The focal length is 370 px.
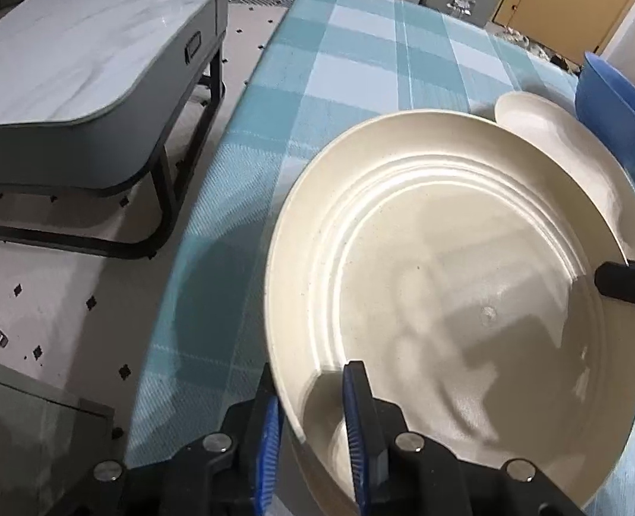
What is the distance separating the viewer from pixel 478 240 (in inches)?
6.69

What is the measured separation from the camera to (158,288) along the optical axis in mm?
613

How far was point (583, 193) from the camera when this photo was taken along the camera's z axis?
162 mm

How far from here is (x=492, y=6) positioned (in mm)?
1265

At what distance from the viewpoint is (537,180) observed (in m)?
0.173

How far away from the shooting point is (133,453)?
0.130 meters

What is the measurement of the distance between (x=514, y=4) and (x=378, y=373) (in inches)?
97.28

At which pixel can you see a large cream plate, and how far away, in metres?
[456, 299], 0.158 metres

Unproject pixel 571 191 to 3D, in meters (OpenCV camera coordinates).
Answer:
(0.141, -0.039, 0.165)

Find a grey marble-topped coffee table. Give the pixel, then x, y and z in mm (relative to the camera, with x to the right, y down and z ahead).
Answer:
(70,80), at (-336, -249, 371)

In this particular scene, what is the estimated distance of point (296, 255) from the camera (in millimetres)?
136

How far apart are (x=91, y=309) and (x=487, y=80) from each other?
706 millimetres

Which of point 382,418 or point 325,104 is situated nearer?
point 382,418

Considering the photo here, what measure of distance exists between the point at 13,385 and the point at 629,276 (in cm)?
41.4

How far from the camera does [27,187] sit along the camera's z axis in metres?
0.430

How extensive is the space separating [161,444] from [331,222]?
0.122 metres

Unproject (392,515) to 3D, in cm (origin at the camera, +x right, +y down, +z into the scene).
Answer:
(1.6, 5.3, 6.1)

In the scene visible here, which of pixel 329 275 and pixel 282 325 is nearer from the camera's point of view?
pixel 282 325

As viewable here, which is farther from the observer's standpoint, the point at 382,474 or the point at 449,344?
the point at 449,344
